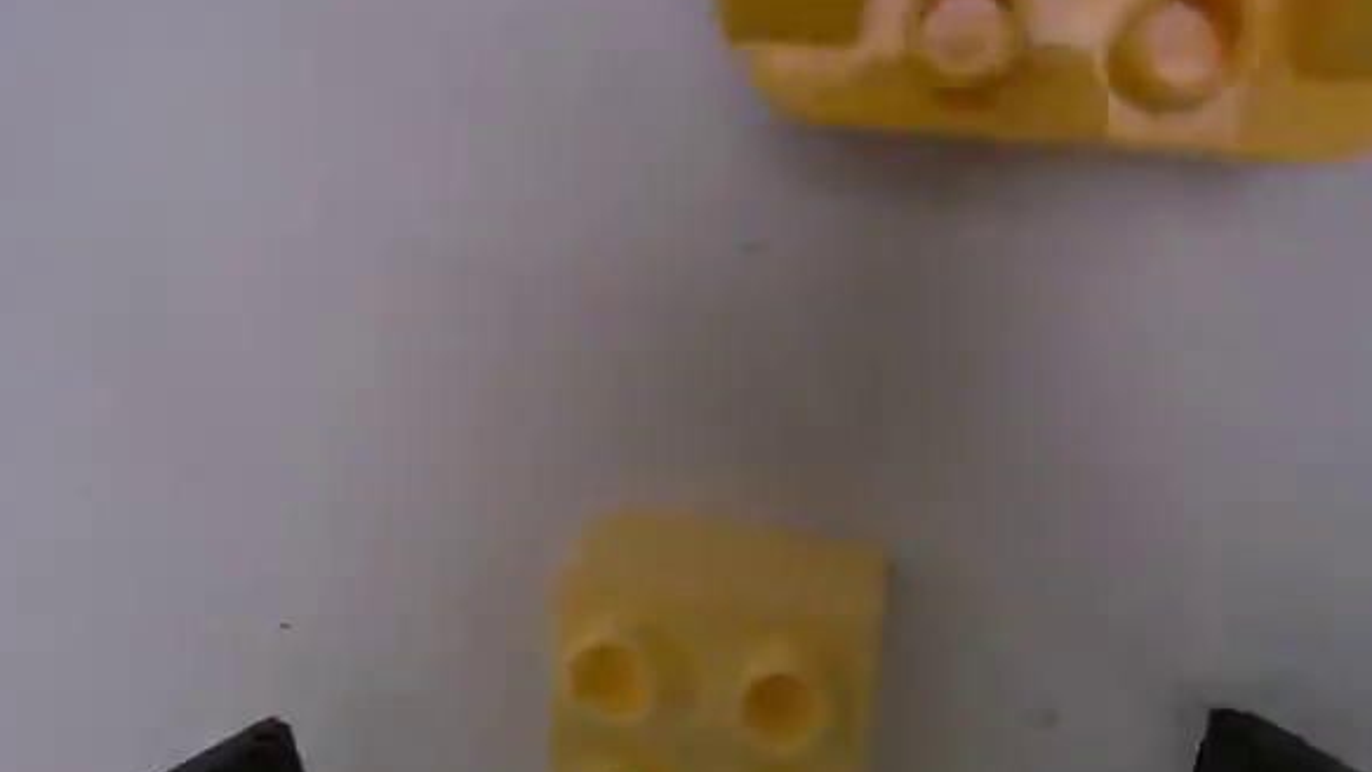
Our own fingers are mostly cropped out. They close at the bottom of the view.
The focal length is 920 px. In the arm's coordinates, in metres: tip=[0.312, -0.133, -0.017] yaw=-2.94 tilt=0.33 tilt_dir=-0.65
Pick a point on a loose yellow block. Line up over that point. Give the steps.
Loose yellow block: pixel (721, 770)
Where the gripper would land: (756, 768)
Error right in the image ~ -0.003 m
Error up in the image ~ 0.003 m
Image right, in the arm's axes = (cos(yaw), sin(yaw)) = (cos(-2.94), sin(-2.94)) = (-0.980, -0.200)
Image up, in the arm's axes = (-sin(yaw), cos(yaw)) = (0.200, -0.980)
Move = error right * image right + error up * image up = -0.003 * (-0.980, -0.200) + 0.003 * (0.200, -0.980) = (0.004, -0.002) m
Goal = tip + move = (0.312, -0.133) + (0.004, -0.002) = (0.316, -0.135) m
Distance to move = sqrt(0.004**2 + (-0.002)**2) = 0.004 m
Lined up to begin with (within 0.02 m)? 0.004 < 0.02, so yes
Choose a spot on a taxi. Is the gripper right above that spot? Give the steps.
Taxi: pixel (1064, 95)
Where the gripper would land: (756, 768)
Error right in the image ~ 0.026 m
Error up in the image ~ 0.064 m
Image right, in the arm's axes = (cos(yaw), sin(yaw)) = (cos(-2.94), sin(-2.94)) = (-0.980, -0.200)
Image up, in the arm's axes = (-sin(yaw), cos(yaw)) = (0.200, -0.980)
Move = error right * image right + error up * image up = 0.026 * (-0.980, -0.200) + 0.064 * (0.200, -0.980) = (-0.013, -0.068) m
Goal = tip + move = (0.312, -0.133) + (-0.013, -0.068) = (0.299, -0.201) m
Distance to move = sqrt((-0.013)**2 + (-0.068)**2) = 0.069 m
Lined up (within 0.02 m)? 0.069 >= 0.02, so no
